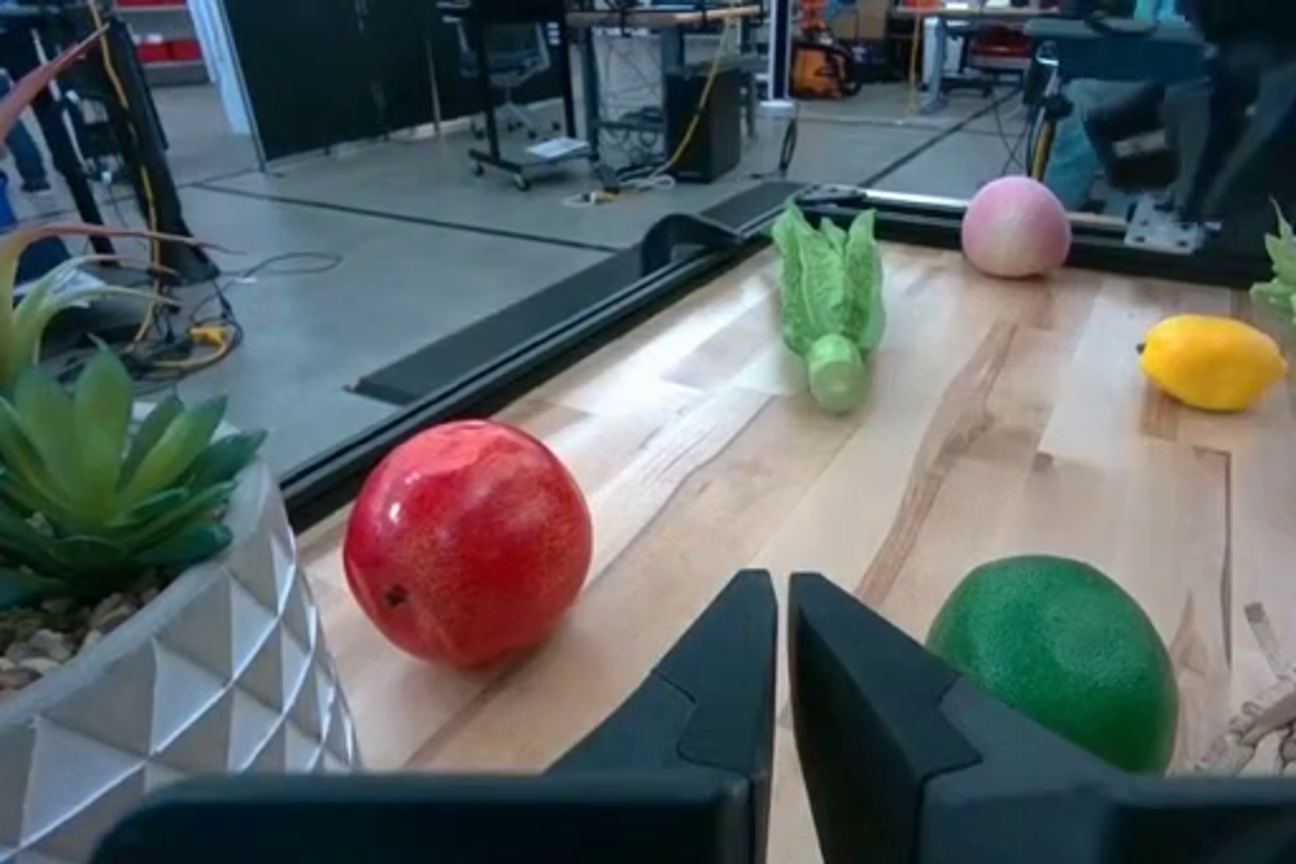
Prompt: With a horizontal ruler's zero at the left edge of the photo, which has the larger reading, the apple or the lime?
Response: The lime.

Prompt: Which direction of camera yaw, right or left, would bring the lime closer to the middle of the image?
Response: Right.

